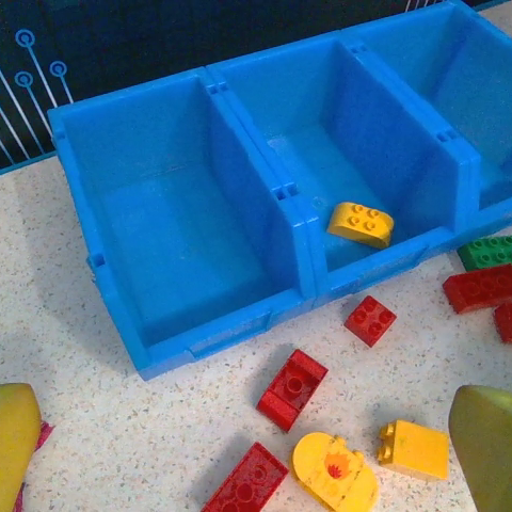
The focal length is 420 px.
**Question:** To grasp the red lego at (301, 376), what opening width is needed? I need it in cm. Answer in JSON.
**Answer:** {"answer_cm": 3}

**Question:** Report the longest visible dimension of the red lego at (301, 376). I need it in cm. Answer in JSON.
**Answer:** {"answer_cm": 6}

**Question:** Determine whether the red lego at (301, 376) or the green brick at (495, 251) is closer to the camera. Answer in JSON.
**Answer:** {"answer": "red lego"}

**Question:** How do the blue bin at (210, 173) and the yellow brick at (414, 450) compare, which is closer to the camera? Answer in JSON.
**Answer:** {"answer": "yellow brick"}

